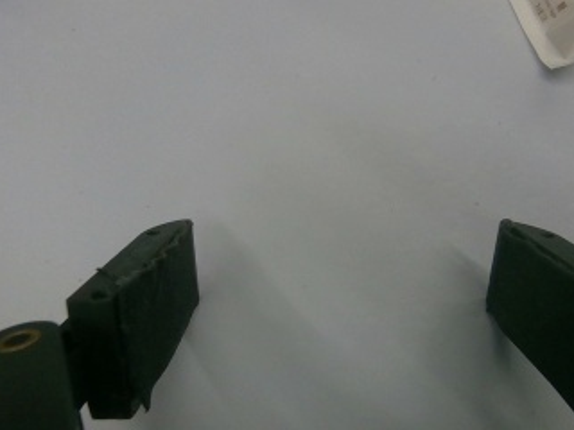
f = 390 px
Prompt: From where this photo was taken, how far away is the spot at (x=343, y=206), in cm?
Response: The depth of the spot at (x=343, y=206) is 11.4 cm.

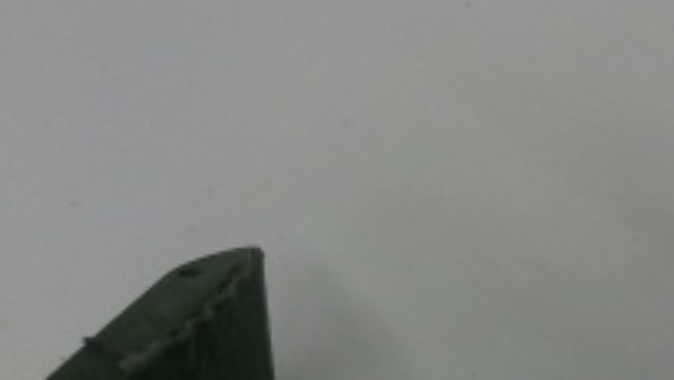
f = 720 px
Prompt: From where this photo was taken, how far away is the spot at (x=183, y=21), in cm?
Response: The depth of the spot at (x=183, y=21) is 15.3 cm.

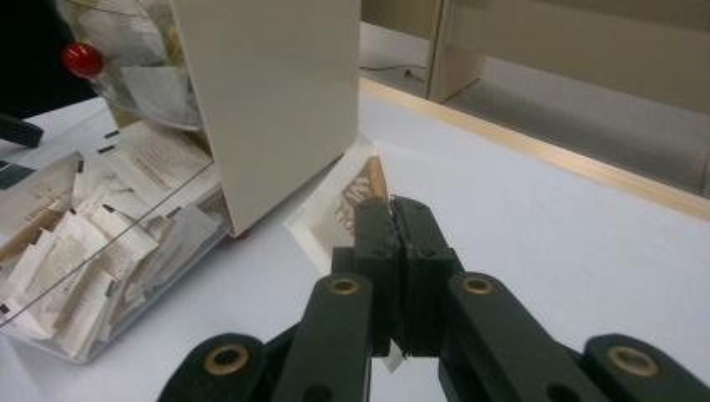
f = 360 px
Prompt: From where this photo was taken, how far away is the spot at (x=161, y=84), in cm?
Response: The depth of the spot at (x=161, y=84) is 18.9 cm.

